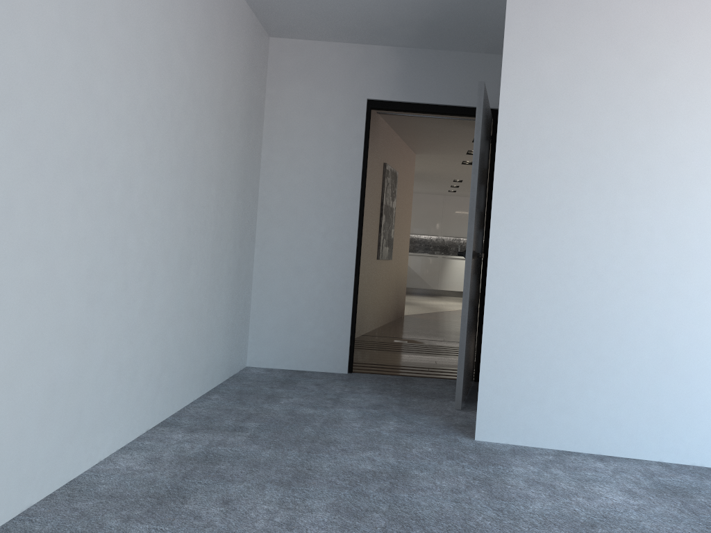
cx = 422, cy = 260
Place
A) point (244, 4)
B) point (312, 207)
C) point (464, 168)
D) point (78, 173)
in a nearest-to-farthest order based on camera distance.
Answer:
point (78, 173) < point (244, 4) < point (312, 207) < point (464, 168)

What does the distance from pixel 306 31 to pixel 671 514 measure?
382 centimetres

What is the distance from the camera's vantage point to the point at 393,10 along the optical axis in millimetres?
3945

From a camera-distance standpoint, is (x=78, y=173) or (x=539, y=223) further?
(x=539, y=223)

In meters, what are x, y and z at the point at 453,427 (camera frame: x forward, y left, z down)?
(3.36, -0.17, 0.92)

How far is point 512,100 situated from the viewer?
3.14 meters

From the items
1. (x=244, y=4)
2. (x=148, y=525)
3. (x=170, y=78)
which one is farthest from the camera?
(x=244, y=4)

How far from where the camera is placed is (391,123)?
736 cm

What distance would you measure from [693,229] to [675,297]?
0.35 meters

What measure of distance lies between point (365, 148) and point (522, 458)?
2657 mm

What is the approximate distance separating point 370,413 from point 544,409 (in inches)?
40.2

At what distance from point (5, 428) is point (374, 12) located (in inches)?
124

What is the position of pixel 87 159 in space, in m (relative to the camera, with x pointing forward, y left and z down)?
(2.23, 1.22, -0.37)

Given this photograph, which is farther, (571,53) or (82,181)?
(571,53)

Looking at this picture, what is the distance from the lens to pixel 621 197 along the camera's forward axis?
306cm

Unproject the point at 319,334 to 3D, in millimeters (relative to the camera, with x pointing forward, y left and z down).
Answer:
(4631, 781, 559)

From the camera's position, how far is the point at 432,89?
15.2 ft

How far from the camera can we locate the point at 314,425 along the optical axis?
3209 mm

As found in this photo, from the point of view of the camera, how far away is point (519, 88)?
3135 mm

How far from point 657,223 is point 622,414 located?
968 millimetres

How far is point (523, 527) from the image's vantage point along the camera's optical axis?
216 cm

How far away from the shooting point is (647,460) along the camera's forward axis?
9.95ft
